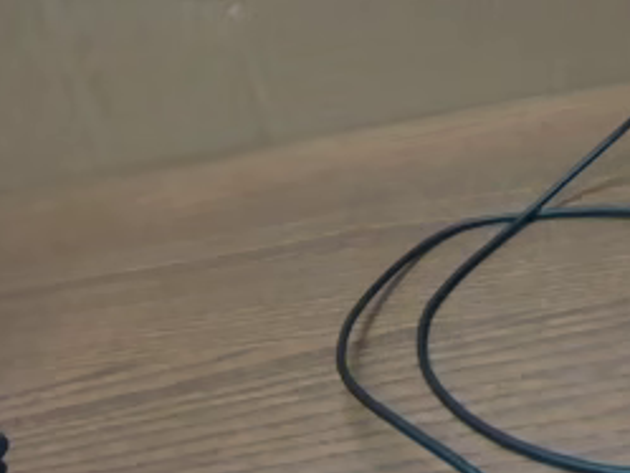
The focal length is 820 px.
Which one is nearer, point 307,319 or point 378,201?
point 307,319

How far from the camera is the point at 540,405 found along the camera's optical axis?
351mm

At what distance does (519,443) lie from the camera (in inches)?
13.21

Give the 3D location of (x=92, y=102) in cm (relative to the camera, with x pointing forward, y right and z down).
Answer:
(67.0, -17.9, -10.9)

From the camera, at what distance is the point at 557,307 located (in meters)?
0.399

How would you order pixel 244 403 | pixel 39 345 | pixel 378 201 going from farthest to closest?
pixel 378 201
pixel 39 345
pixel 244 403

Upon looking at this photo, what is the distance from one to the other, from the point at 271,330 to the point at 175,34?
11.20 inches

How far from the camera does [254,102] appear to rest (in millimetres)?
649

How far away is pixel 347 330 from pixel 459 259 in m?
0.080

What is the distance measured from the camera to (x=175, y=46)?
2.080 ft

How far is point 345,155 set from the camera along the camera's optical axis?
61.1cm

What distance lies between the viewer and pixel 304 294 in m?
0.470

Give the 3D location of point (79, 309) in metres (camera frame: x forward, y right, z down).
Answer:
(0.521, -0.143, 0.043)

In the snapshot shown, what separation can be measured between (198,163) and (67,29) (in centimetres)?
14.5

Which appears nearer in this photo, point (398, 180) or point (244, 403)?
point (244, 403)

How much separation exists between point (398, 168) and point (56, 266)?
0.244 meters

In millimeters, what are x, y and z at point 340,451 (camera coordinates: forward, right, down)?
(362, 12, 91)

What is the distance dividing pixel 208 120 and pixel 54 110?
129 millimetres

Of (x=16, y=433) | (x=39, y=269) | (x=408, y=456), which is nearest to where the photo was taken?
(x=408, y=456)

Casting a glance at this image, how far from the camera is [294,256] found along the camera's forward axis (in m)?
0.509

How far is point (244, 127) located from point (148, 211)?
0.105 metres

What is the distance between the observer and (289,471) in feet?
1.183

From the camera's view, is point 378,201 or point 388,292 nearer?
point 388,292
